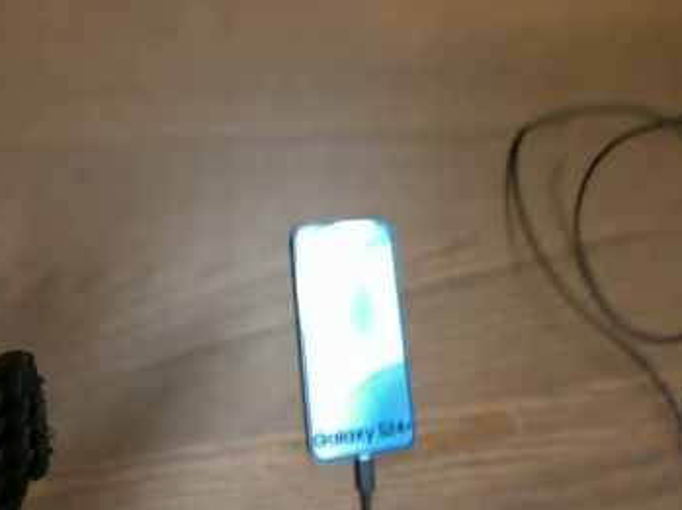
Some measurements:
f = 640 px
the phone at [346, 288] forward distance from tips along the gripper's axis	29.9cm
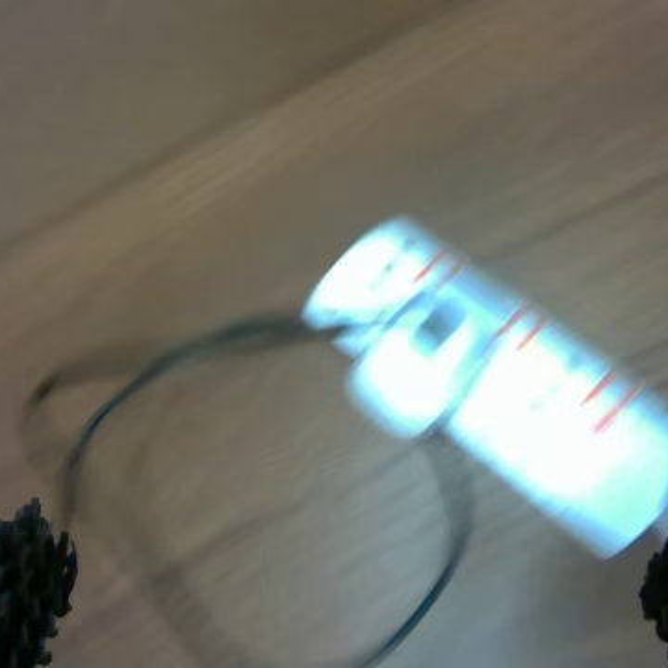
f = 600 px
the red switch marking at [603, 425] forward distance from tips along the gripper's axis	16.8cm
